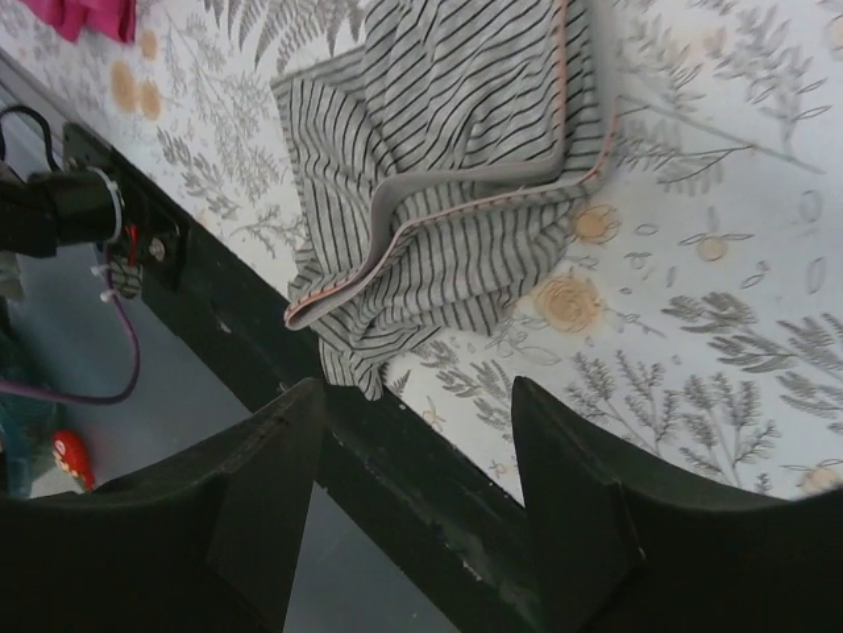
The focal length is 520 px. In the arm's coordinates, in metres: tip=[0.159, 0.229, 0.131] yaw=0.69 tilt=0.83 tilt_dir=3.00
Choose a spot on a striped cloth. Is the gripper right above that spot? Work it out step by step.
Striped cloth: at (449, 141)
Spot straight below the gripper: (571, 304)
Error right in the image ≈ -0.057 m
Error up in the image ≈ 0.073 m
Image right, in the arm's axes = (cos(yaw), sin(yaw)) = (cos(0.69), sin(0.69)) = (0.771, 0.637)
Image up, in the arm's axes = (-sin(yaw), cos(yaw)) = (-0.637, 0.771)
Move = error right × image right + error up × image up = -0.057 × (0.771, 0.637) + 0.073 × (-0.637, 0.771) = (-0.090, 0.020) m
Goal = tip + move = (0.159, 0.229) + (-0.090, 0.020) = (0.069, 0.249) m
Distance to move = √((-0.090)² + 0.020²) = 0.092 m
Lined up (within 0.02 m)? 0.092 ≥ 0.02, so no
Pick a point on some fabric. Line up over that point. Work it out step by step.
Fabric: at (59, 19)
Spot straight below the gripper: (571, 304)
Error right in the image ≈ -0.396 m
Error up in the image ≈ 0.169 m
Image right, in the arm's axes = (cos(yaw), sin(yaw)) = (cos(0.69), sin(0.69)) = (0.771, 0.637)
Image up, in the arm's axes = (-sin(yaw), cos(yaw)) = (-0.637, 0.771)
Move = error right × image right + error up × image up = -0.396 × (0.771, 0.637) + 0.169 × (-0.637, 0.771) = (-0.413, -0.122) m
Goal = tip + move = (0.159, 0.229) + (-0.413, -0.122) = (-0.254, 0.107) m
Distance to move = √((-0.413)² + (-0.122)²) = 0.431 m
Lined up already (within 0.02 m)? 0.431 ≥ 0.02, so no
